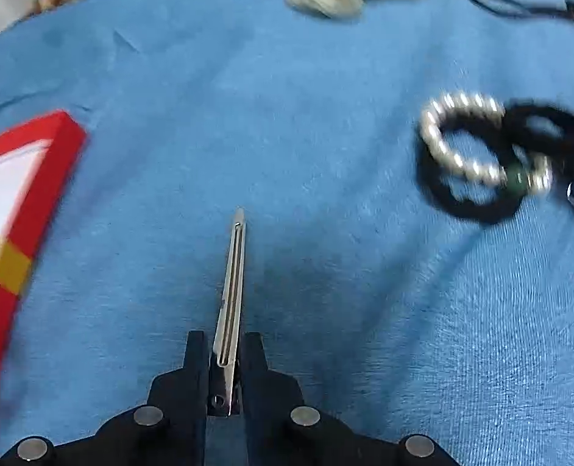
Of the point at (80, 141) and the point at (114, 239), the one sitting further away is the point at (80, 141).
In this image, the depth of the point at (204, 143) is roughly 21.4 centimeters.
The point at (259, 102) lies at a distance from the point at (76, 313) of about 16.4 centimeters.
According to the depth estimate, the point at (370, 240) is 15.8 centimeters from the camera.
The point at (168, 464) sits 6.2 centimeters from the camera.
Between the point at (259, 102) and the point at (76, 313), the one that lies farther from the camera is the point at (259, 102).
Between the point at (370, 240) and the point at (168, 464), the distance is 12.0 centimeters.
